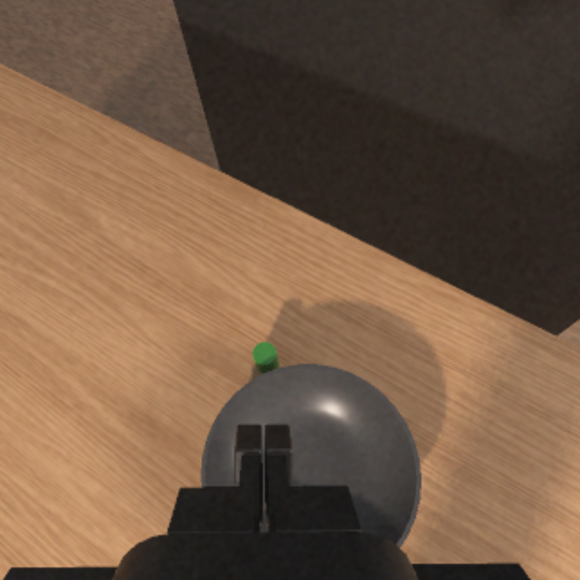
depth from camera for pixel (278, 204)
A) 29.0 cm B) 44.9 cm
B) 44.9 cm
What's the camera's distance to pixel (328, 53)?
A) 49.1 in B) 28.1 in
B) 28.1 in
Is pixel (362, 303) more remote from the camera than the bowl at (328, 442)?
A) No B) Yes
B) Yes
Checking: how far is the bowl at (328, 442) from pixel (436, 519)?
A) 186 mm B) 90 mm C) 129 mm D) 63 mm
B) 90 mm
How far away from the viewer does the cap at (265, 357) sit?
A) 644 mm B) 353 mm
B) 353 mm
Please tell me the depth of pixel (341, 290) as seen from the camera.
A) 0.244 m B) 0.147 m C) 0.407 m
C) 0.407 m
